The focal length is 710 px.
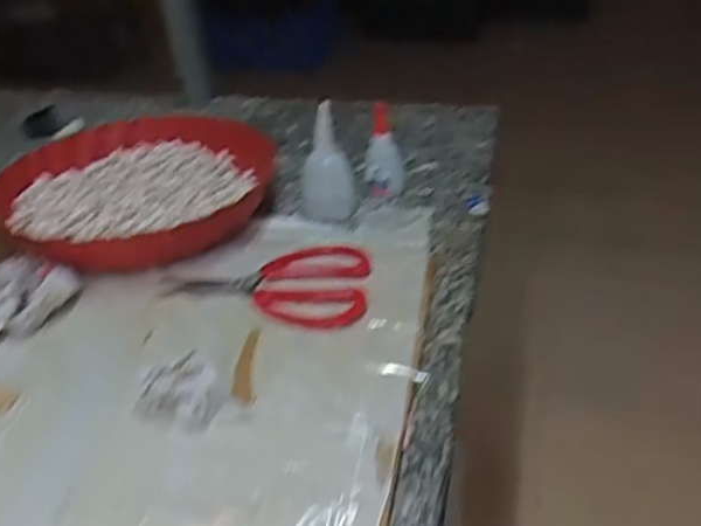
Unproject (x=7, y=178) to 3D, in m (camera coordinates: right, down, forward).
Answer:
(-0.322, -0.080, 0.684)

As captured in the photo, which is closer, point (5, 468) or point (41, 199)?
point (5, 468)

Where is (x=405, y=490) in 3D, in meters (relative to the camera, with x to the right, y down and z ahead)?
(0.032, 0.132, 0.415)

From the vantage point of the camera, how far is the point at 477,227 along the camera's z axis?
2.122 feet

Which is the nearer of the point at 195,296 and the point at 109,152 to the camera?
the point at 195,296

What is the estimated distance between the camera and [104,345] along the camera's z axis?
0.528 meters

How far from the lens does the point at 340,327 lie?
0.529 meters

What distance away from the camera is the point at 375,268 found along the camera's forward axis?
0.585 m

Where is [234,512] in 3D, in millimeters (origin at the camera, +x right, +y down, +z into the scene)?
(-66, 141, 407)

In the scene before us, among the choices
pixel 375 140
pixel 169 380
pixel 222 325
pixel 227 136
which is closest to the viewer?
pixel 169 380

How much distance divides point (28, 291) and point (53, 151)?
23.0 centimetres

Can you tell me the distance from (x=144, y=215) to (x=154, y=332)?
5.38 inches

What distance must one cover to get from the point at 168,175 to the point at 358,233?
0.220 metres

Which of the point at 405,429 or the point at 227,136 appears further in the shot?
the point at 227,136

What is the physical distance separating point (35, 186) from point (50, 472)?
360 mm

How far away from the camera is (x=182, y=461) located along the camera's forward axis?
432mm

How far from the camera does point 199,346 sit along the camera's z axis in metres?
0.517

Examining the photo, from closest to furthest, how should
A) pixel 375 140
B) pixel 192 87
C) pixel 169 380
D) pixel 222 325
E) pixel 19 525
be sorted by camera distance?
pixel 19 525, pixel 169 380, pixel 222 325, pixel 375 140, pixel 192 87

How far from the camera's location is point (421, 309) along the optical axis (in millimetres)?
545

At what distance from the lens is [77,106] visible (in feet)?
3.101

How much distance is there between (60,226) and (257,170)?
19.5cm

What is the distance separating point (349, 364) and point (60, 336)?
0.744ft

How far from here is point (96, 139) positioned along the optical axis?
2.545 feet
